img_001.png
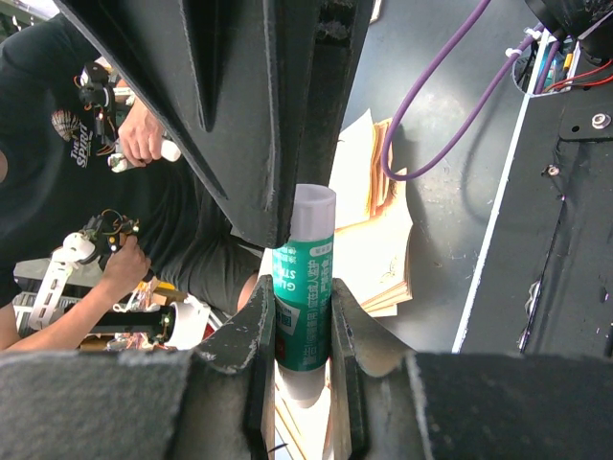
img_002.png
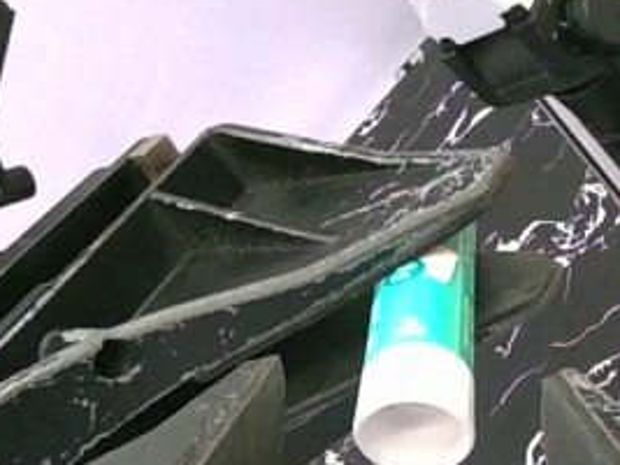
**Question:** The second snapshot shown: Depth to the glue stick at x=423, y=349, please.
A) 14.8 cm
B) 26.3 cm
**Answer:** A

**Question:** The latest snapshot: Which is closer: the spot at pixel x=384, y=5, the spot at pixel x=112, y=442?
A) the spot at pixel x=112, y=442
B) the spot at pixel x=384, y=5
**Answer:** A

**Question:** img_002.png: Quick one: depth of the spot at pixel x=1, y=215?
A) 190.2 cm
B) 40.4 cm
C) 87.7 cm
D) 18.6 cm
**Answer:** C

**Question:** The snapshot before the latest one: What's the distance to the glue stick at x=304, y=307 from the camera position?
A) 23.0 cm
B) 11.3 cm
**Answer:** B

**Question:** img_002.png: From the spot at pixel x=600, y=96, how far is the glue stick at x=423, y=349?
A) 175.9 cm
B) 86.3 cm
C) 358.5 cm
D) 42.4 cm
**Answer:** D

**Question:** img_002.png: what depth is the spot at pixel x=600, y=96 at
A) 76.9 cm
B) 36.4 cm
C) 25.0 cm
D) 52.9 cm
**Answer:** D

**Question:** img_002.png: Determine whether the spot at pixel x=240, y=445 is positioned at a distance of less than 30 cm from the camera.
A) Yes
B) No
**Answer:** A

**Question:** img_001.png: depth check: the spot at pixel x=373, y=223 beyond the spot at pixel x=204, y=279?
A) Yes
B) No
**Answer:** B

